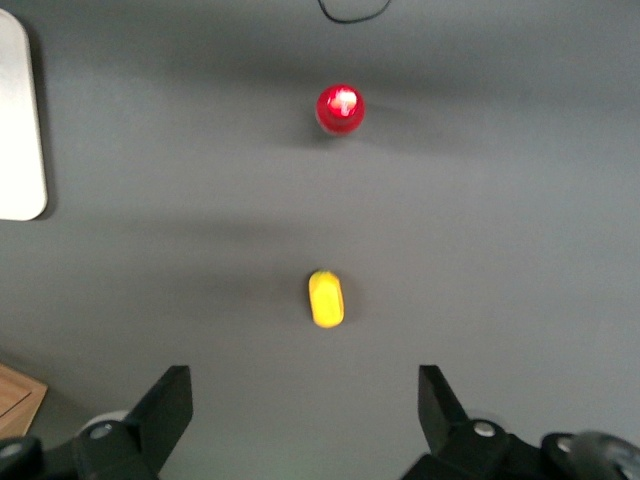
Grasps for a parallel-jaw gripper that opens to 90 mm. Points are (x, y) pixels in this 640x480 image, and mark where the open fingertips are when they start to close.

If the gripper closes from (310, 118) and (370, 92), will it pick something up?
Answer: Yes

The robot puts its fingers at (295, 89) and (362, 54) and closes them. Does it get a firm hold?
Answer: No

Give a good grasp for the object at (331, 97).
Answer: [[320, 136], [362, 79]]

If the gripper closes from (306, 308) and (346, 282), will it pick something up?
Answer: Yes

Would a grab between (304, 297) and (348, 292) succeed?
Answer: Yes

